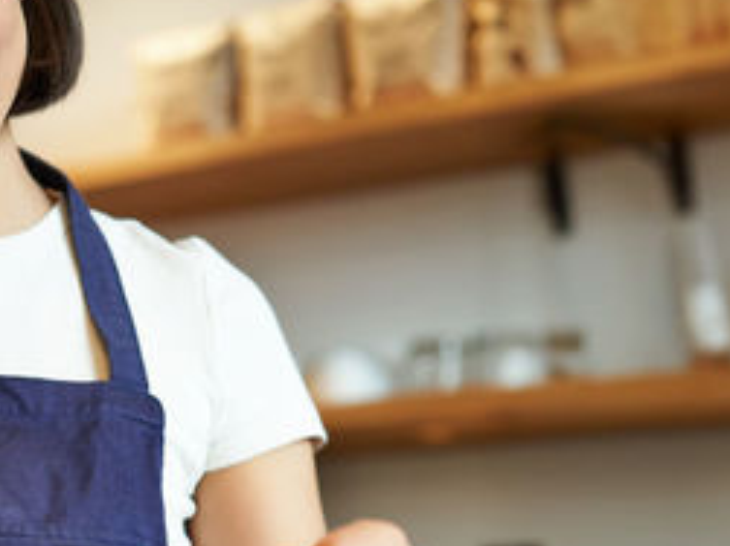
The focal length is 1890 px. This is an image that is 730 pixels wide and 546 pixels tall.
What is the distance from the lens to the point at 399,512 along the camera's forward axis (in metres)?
3.27

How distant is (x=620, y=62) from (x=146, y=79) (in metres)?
0.90

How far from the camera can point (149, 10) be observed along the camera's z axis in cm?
355

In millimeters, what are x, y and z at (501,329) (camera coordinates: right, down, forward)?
(224, 93, 3109)

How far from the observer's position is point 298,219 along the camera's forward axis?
3.37m

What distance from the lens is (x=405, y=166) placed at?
3.13m

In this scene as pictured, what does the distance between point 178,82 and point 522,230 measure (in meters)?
0.62

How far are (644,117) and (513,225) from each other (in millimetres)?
365

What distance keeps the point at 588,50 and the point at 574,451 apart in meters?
0.69

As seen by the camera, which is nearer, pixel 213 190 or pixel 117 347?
pixel 117 347

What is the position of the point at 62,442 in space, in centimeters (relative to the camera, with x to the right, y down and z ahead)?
(-18, 10, 109)

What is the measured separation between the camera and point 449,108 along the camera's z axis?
2.83m

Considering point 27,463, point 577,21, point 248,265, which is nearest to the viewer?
point 27,463

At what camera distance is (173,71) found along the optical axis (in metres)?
3.16

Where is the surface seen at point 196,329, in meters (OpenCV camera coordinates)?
(-0.10, 0.03, 1.16)

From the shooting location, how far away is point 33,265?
3.72ft

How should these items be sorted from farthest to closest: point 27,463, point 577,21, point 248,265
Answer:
1. point 248,265
2. point 577,21
3. point 27,463

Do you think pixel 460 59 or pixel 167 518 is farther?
pixel 460 59

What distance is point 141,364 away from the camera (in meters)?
1.12

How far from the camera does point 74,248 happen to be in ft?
3.79

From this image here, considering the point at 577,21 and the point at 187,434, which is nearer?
the point at 187,434

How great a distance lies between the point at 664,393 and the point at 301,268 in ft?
3.01

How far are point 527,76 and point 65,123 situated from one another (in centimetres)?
114
